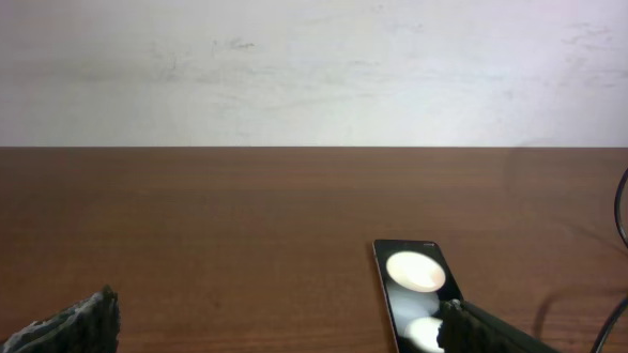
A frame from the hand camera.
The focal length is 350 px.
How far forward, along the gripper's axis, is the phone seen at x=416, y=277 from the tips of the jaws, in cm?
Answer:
19.6 cm
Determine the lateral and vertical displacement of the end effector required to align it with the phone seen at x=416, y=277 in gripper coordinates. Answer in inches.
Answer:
4.9 in right / 5.9 in down
